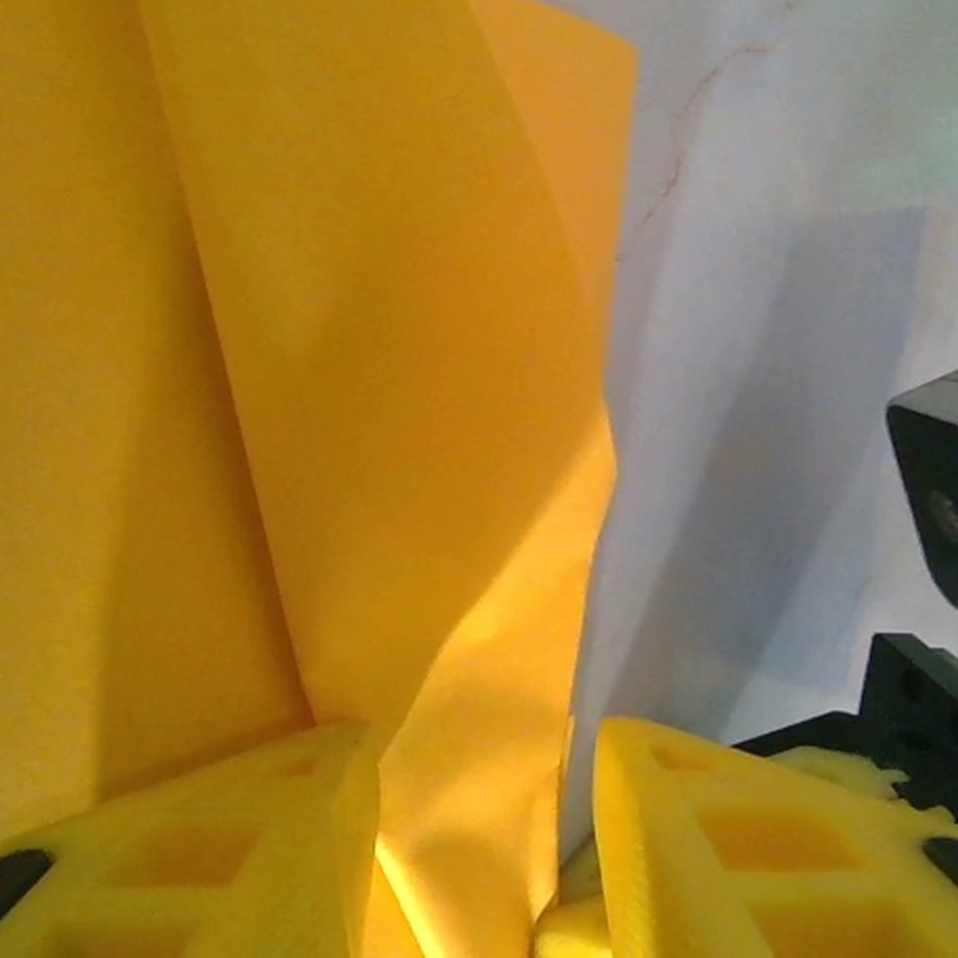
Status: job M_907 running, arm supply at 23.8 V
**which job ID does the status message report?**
The job ID is M_907.

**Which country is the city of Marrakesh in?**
Morocco

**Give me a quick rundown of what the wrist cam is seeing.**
A large sheet of folded yellow-orange material, like paper or thin fabric, fills the left and middle of the view. Two yellow gripper fingers with recessed pockets come in from the bottom, and a pale surface with shadows and a thin reddish line is on the right. Some black hardware shows at the right edge.

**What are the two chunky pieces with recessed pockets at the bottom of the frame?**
They look like the gripper's two fingers.

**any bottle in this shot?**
No, no bottle in view.

**You're looking through the wrist camera. How would you move to aim straight at the folded paper @ (321, 351) in metres? Just the number. Count right and up as positive.**
[-0.016, 0.045]

